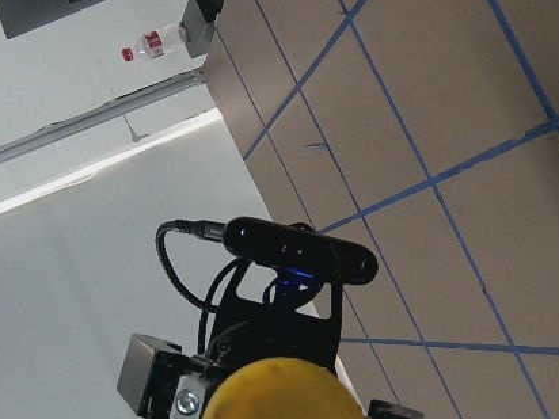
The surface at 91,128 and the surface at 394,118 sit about 843 mm from each other.
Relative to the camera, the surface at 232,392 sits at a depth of 152 mm.
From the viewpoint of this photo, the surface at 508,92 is 646 mm away.
